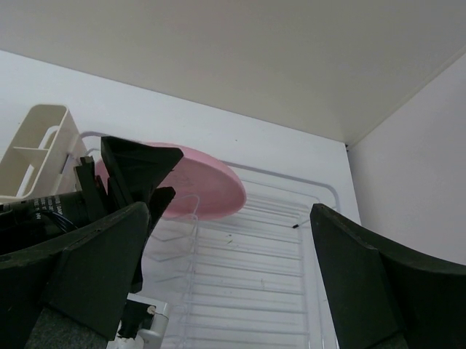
From the lens, the dish rack seen at (291,276) is about 49 centimetres away.
Straight-line range from the fingertips to the beige cutlery holder seen at (36,149): 28 centimetres.
Aligning the TCP with the dish rack seen at (291,276) requires a shift to the right.
